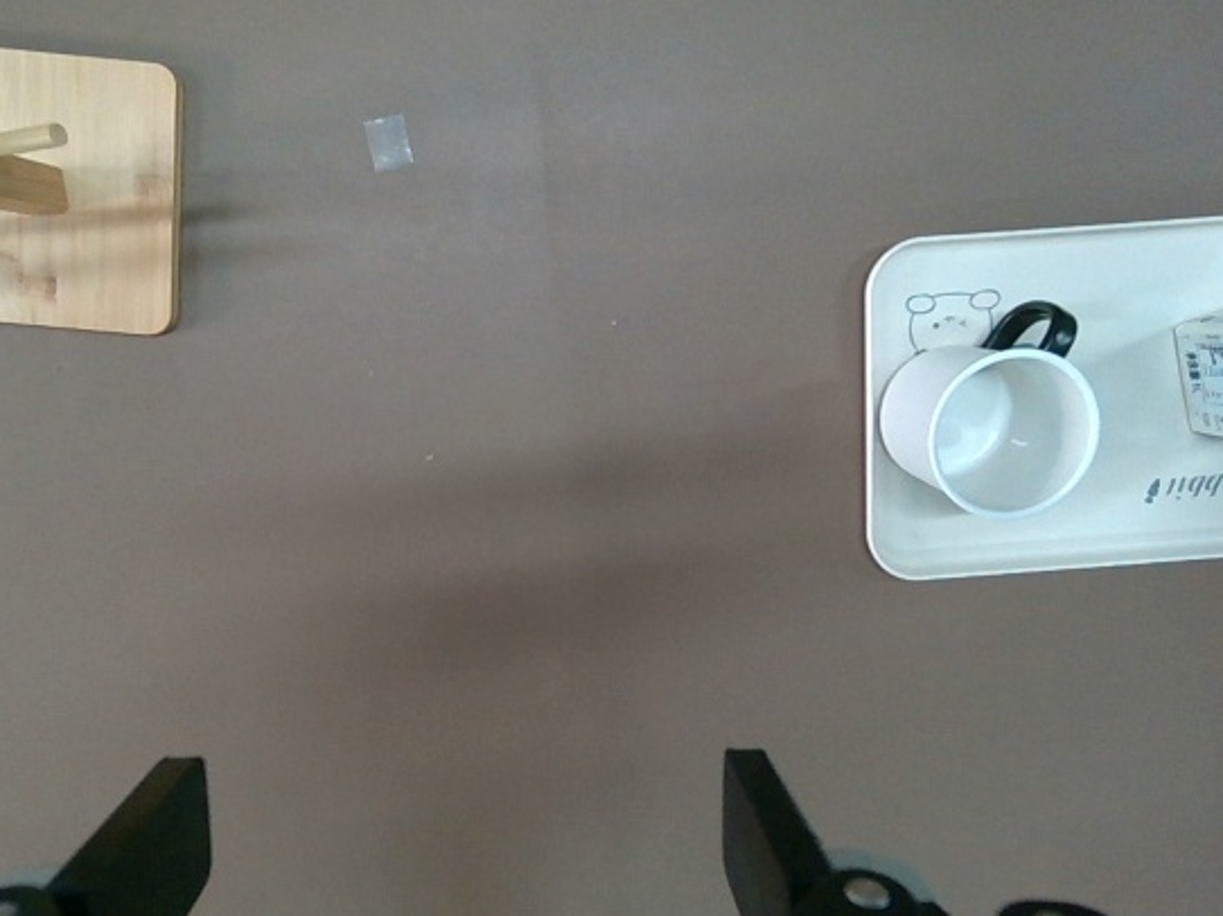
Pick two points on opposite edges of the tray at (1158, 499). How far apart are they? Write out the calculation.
Real size ≈ 22.0 cm
Edges: (1043, 231), (1066, 567)
Apparent size = √((1066 - 1043)² + (567 - 231)²) = 337 px
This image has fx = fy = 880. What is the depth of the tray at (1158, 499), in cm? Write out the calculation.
Depth = focal length × real size / apparent size = 880 × 22.0 / 337 = 57.4 cm
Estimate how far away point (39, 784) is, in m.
0.596
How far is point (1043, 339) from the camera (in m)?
0.535
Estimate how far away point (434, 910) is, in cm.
61.6
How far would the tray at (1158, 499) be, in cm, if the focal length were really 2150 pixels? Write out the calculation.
Depth = focal length × real size / apparent size = 2150 × 22.0 / 337 = 140.4 cm
